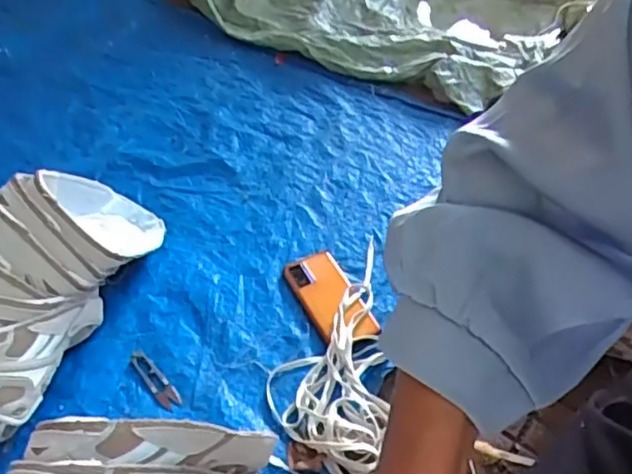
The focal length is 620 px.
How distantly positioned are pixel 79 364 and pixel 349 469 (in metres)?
0.370

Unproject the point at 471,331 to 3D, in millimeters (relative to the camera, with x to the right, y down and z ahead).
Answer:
(71, 43, 285)

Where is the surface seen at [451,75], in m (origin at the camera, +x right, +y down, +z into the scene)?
(0.256, -0.307, 1.185)

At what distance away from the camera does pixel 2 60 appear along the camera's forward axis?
4.099 feet

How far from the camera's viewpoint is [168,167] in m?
1.068

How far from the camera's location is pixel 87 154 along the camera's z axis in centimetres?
109.7

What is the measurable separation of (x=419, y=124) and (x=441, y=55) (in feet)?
0.571

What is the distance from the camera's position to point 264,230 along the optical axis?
96.9 cm

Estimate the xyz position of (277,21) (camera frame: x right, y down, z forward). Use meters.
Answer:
(-0.085, -0.472, 1.367)

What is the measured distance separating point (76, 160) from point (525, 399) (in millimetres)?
949

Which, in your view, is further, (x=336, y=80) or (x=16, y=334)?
(x=336, y=80)

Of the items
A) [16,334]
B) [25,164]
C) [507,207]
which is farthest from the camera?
[25,164]

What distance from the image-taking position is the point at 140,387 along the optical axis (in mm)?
779

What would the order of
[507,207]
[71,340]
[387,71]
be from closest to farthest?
1. [507,207]
2. [71,340]
3. [387,71]

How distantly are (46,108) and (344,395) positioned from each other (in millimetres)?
788

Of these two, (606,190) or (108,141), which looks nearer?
(606,190)

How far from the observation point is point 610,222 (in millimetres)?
278

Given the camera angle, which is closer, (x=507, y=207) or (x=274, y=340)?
(x=507, y=207)

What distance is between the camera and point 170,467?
580 millimetres

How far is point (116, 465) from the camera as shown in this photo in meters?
0.566

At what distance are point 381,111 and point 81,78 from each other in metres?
0.590

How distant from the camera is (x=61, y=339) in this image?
0.740m

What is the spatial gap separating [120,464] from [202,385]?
0.705 feet
